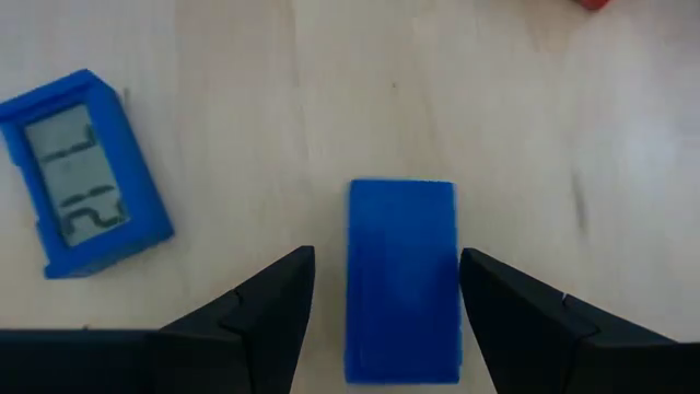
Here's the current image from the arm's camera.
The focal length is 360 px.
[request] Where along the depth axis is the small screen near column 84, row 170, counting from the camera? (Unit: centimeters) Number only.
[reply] 11.5
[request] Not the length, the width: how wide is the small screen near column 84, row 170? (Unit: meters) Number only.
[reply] 0.020
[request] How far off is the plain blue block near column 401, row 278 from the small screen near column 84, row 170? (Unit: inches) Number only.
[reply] 4.3
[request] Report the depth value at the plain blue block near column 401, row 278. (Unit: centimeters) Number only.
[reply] 10.5
